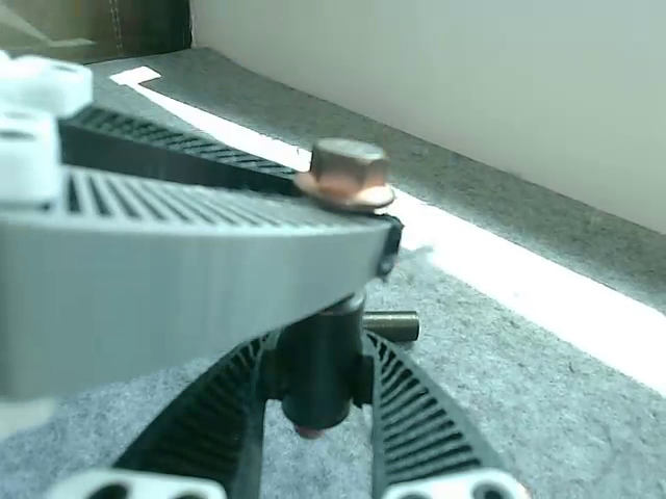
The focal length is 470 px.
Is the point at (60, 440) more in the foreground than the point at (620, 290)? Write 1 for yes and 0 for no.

1

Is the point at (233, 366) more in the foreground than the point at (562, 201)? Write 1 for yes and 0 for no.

1

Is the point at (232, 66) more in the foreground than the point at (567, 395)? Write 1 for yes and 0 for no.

0

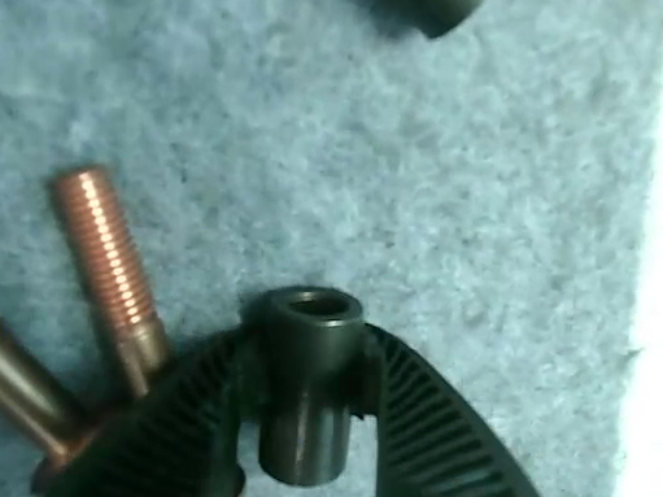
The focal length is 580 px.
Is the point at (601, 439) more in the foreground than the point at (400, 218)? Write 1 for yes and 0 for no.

0

